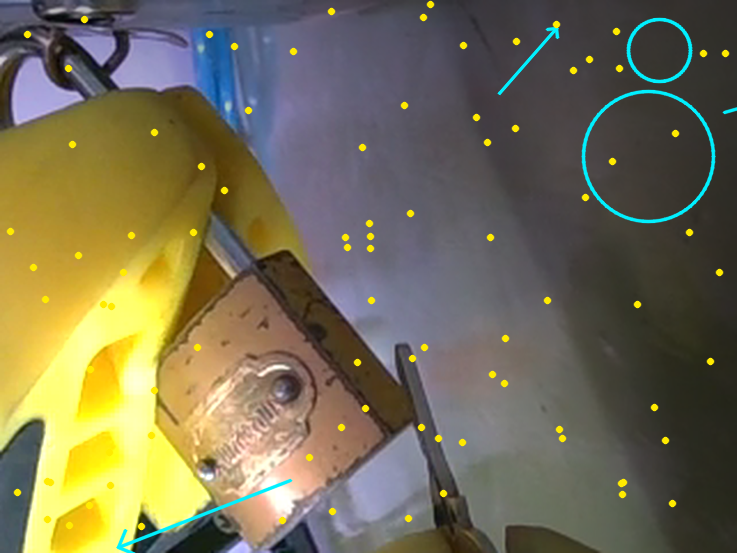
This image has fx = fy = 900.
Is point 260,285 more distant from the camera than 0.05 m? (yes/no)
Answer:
yes
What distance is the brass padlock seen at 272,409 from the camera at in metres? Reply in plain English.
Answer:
Roughly 0.11 m from the viewpoint.
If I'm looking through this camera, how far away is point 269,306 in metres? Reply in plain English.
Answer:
Roughly 0.10 m.
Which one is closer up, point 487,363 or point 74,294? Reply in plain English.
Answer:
Point 74,294 sits closer.
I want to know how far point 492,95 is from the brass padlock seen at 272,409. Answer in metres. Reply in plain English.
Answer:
Somewhere around 0.05 m.
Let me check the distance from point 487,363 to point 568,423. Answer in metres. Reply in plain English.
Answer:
Just about 0.03 m.
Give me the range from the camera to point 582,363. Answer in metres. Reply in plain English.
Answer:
The camera is 0.11 m from point 582,363.
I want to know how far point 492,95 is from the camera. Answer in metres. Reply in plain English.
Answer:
0.12 m, roughly.
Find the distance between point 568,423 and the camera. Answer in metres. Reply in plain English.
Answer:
Roughly 0.11 m.
